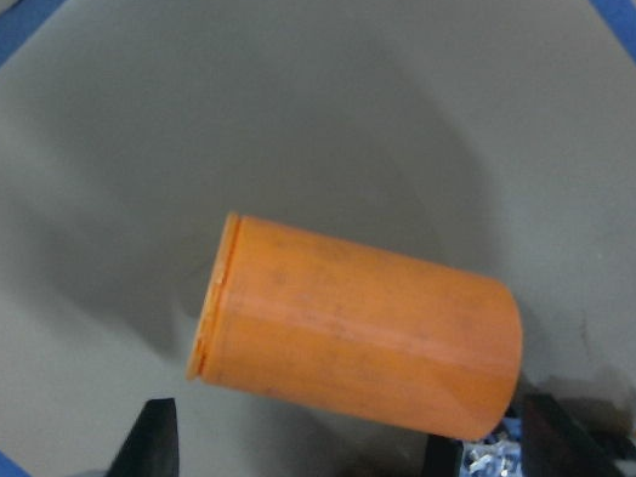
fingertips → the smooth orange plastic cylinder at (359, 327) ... 1.4in
